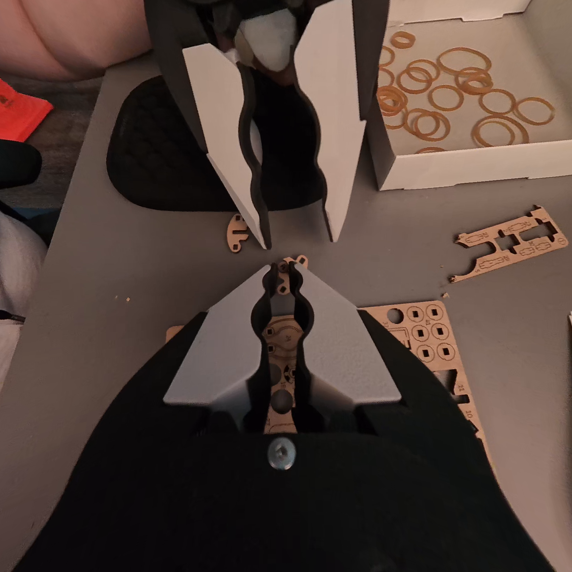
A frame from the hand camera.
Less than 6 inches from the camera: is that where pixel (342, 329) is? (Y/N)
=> Y
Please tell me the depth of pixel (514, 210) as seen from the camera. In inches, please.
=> 6.8 inches
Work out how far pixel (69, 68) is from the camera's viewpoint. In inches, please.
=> 9.3 inches
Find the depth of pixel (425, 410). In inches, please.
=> 2.4 inches
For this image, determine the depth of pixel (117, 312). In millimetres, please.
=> 164 millimetres
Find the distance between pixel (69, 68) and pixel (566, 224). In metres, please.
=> 0.450 metres
